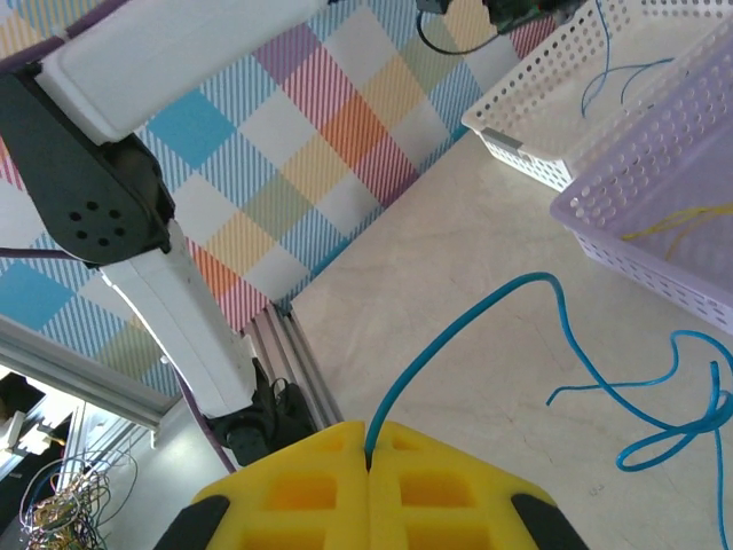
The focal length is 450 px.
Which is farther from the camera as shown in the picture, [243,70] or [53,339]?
[53,339]

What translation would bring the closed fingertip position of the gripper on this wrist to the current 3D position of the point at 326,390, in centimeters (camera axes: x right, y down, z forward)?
(-4.6, 11.4, 50.0)

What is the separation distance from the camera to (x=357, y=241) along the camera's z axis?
2.477 ft

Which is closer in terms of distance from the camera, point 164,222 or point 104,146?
point 104,146

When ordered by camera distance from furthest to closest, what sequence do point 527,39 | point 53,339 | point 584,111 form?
point 527,39 > point 53,339 > point 584,111

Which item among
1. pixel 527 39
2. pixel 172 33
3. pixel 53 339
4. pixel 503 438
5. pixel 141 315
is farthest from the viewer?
pixel 527 39

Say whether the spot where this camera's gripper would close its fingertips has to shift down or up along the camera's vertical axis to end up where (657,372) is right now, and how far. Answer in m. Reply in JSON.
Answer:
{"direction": "down", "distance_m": 0.044}

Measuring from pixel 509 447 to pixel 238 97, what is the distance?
565 mm

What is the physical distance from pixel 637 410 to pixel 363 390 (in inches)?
11.62

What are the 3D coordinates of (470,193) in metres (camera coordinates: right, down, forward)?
(0.157, -0.120, 0.648)

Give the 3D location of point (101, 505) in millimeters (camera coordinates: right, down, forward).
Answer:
(-439, 387, 753)

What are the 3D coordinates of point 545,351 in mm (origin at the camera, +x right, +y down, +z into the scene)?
(180, 73, 437)

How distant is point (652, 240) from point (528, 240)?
5.14 inches

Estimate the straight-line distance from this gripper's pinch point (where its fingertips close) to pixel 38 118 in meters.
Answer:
0.28

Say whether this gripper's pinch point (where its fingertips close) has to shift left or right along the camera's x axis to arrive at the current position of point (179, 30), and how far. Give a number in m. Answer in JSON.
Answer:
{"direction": "left", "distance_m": 0.108}

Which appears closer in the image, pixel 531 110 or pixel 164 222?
pixel 164 222

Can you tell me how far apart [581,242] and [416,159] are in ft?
1.33

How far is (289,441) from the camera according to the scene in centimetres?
50.9

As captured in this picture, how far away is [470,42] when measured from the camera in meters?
0.74

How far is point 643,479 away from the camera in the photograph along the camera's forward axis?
1.085ft

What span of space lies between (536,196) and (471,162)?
0.15 metres

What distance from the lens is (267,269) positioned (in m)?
0.78

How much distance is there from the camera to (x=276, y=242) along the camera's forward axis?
2.506 feet

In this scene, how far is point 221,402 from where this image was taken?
1.441ft

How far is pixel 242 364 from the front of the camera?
441 millimetres

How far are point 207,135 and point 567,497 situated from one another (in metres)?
0.61

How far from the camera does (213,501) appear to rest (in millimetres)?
63
